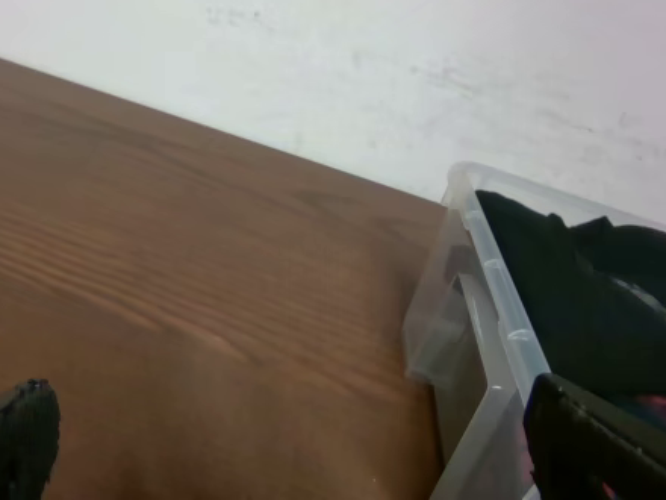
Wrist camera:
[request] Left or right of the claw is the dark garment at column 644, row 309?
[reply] right
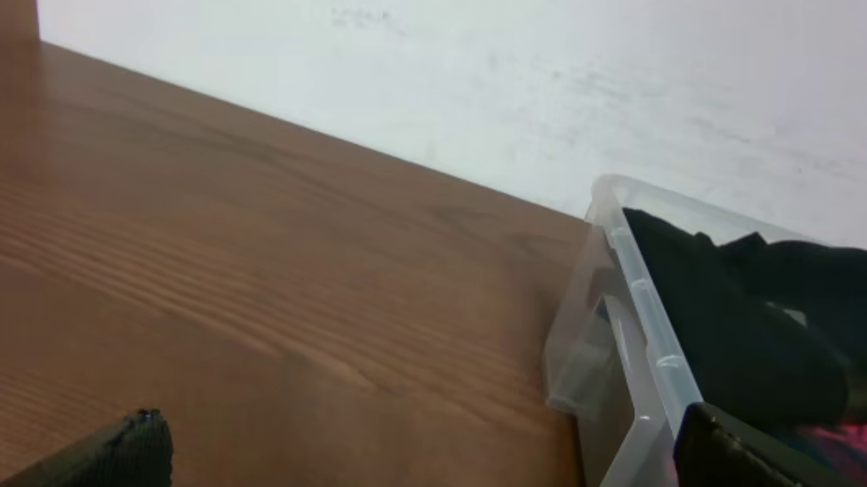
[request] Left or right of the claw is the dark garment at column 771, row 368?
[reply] right
